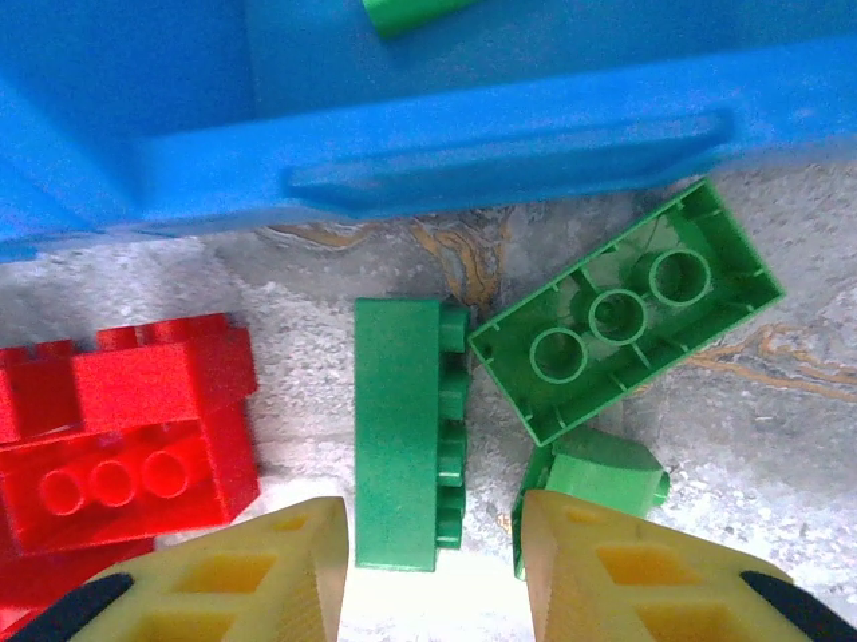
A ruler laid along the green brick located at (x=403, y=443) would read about 6 cm.
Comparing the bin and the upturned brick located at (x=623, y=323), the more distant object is the upturned brick.
